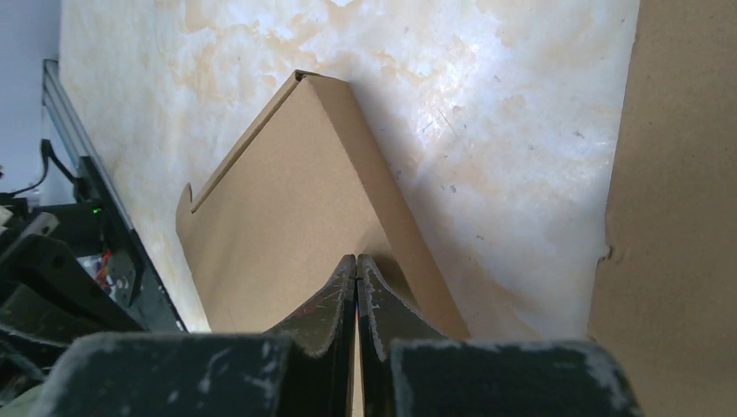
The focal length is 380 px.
Depth of point x=187, y=225 minus depth of point x=501, y=23? Answer: 11.6 centimetres
Determine whether point x=527, y=143 is positioned at a distance of less than 7 centimetres from the camera. Return a boolean. Answer: false
Under 70 centimetres from the camera, point x=99, y=197? Return a boolean. Answer: true
camera to point x=83, y=50 distance pls Answer: 43.9 centimetres
